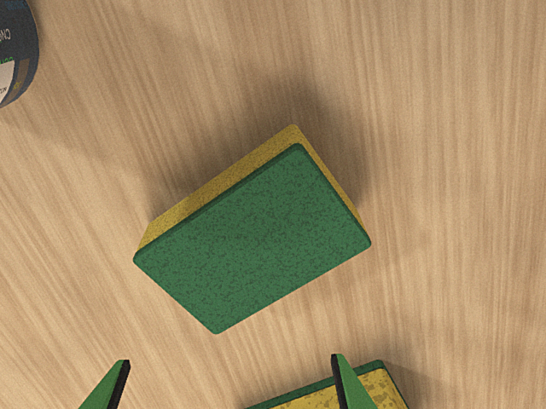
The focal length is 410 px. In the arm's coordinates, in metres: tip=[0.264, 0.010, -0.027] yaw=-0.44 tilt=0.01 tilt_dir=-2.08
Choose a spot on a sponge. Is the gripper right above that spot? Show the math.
Sponge: pixel (252, 233)
Where the gripper would land: (237, 263)
Gap right in the image ≈ 0.007 m
Gap up in the image ≈ 0.015 m
Image right, in the arm's axes = (cos(yaw), sin(yaw)) = (cos(-0.44), sin(-0.44)) = (0.905, -0.426)
Image up, in the arm's axes = (-sin(yaw), cos(yaw)) = (0.426, 0.905)
Move = gap right × image right + gap up × image up = 0.007 × (0.905, -0.426) + 0.015 × (0.426, 0.905) = (0.013, 0.011) m
Goal = tip + move = (0.264, 0.010) + (0.013, 0.011) = (0.277, 0.021) m
Distance to move = √(0.013² + 0.011²) = 0.017 m
Lined up (within 0.02 m)? 0.017 < 0.02, so yes
